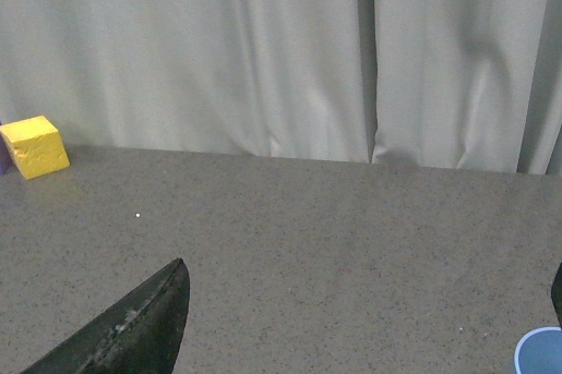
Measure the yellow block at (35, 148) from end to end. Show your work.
Actual size ≈ 7.9 cm
Edges: (25, 120), (44, 174)
Size in pixels = sqrt((44 - 25)^2 + (174 - 120)^2) = 57 px
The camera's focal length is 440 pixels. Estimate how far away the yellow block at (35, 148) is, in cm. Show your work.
Depth = focal length * actual size / size in pixels = 440 * 7.9 / 57 = 61.0 cm
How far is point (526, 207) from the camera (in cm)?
62.1
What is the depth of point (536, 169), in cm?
69.5
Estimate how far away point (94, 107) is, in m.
0.648
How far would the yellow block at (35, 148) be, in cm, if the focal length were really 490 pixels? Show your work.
Depth = focal length * actual size / size in pixels = 490 * 7.9 / 57 = 67.9 cm
